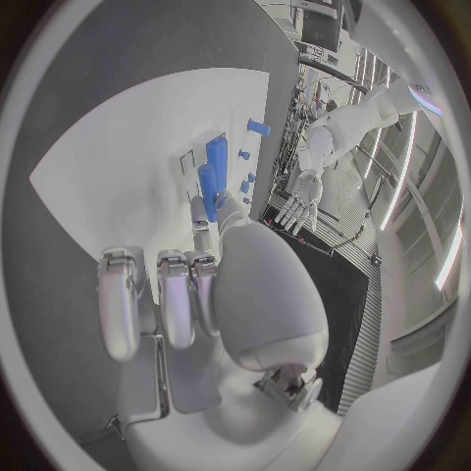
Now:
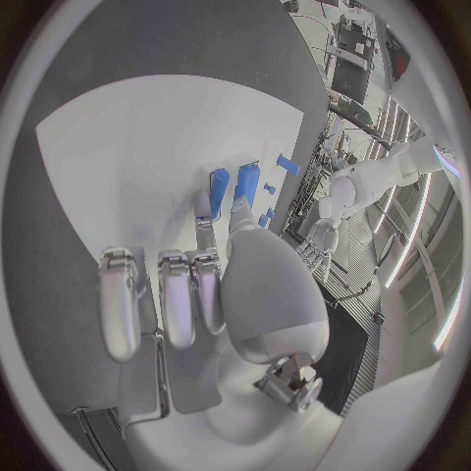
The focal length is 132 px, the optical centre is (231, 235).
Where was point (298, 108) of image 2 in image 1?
[262, 69]
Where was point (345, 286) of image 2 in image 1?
[339, 233]
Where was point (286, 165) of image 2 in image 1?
[257, 128]
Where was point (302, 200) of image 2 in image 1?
[285, 158]
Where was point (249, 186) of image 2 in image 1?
[220, 159]
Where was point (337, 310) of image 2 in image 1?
[333, 258]
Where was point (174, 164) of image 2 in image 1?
[148, 161]
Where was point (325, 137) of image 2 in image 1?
[299, 91]
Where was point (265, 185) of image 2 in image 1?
[239, 153]
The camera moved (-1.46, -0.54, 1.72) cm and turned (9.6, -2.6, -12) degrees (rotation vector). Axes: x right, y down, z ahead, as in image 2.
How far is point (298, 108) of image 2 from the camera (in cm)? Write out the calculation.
In image 1: (262, 69)
Lens distortion: too large to triangulate
Estimated depth ≈ 20.7 cm
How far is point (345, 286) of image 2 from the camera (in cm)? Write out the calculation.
In image 1: (339, 233)
Lens distortion: too large to triangulate
Estimated depth ≈ 80.3 cm
